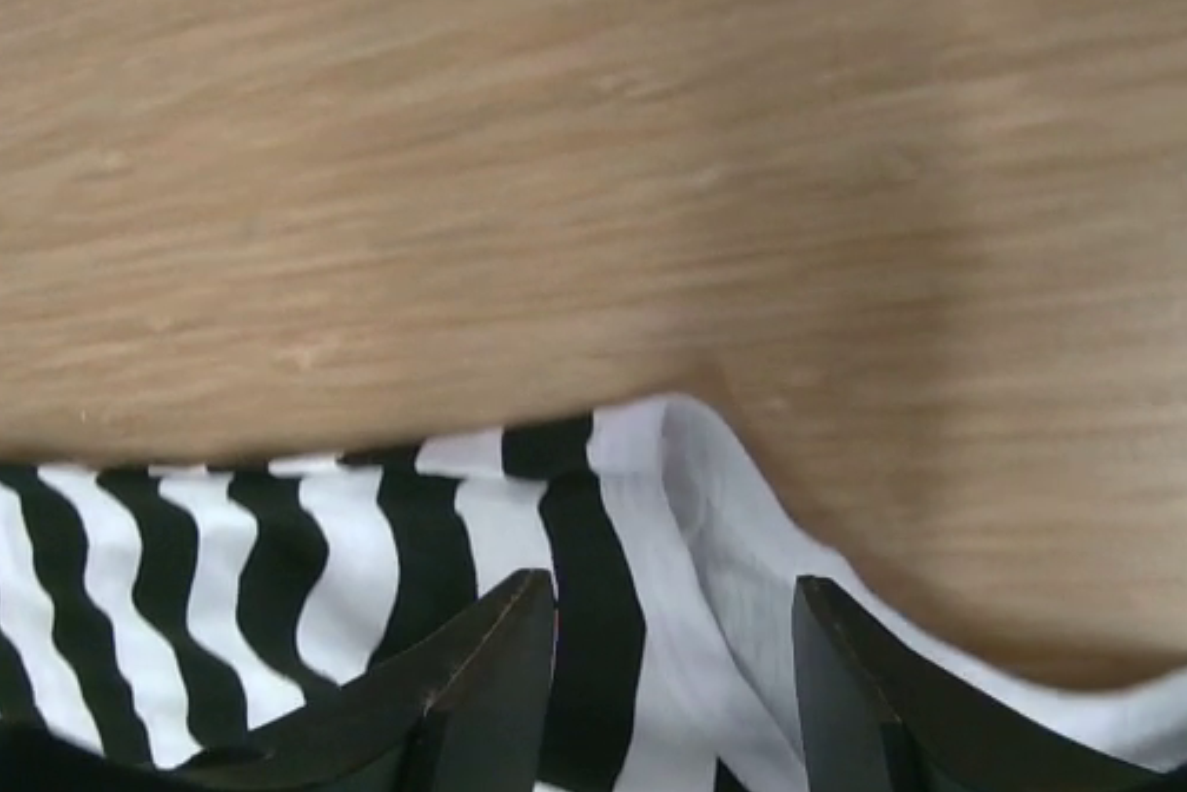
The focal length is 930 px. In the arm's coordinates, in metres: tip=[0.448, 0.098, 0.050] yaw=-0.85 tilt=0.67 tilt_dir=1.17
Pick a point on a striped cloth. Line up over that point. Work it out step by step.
Striped cloth: pixel (140, 611)
Where the gripper would land: (719, 533)
Error right in the image ~ -0.153 m
Error up in the image ~ -0.040 m
Image right, in the arm's axes = (cos(yaw), sin(yaw)) = (cos(-0.85), sin(-0.85)) = (0.660, -0.751)
Image up, in the arm's axes = (-sin(yaw), cos(yaw)) = (0.751, 0.660)
Move = error right * image right + error up * image up = -0.153 * (0.660, -0.751) + (-0.040) * (0.751, 0.660) = (-0.131, 0.089) m
New position = tip + move = (0.448, 0.098) + (-0.131, 0.089) = (0.317, 0.187) m
Length of the move = sqrt((-0.131)**2 + 0.089**2) = 0.158 m
Lined up already (within 0.02 m)? 0.158 >= 0.02, so no
